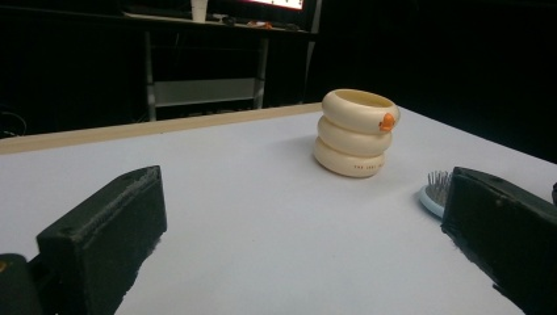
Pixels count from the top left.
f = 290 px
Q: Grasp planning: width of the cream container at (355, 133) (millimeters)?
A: In reality, the cream container at (355, 133) is 98 mm wide.
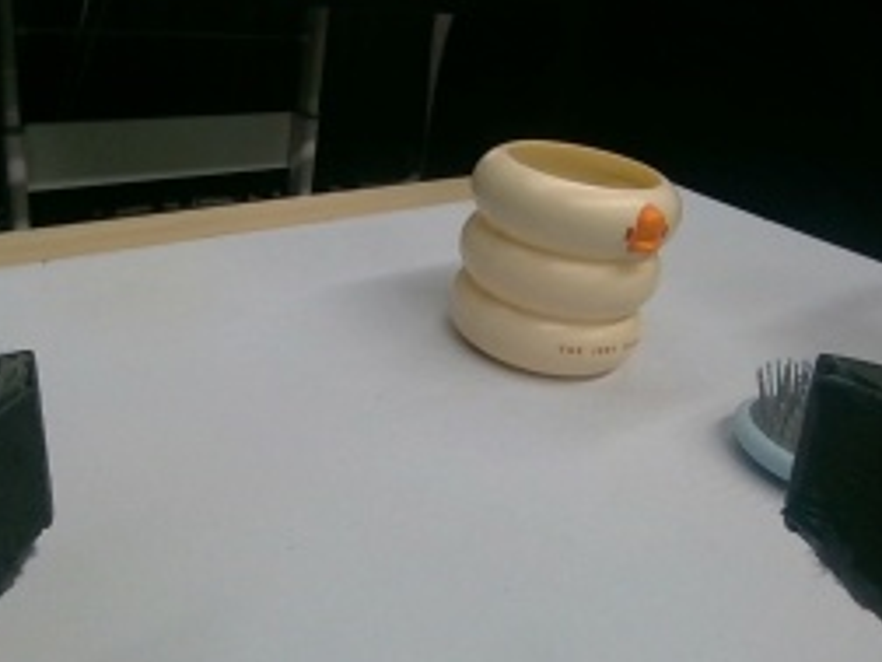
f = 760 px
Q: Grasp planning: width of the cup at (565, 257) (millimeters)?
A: In reality, the cup at (565, 257) is 98 mm wide.
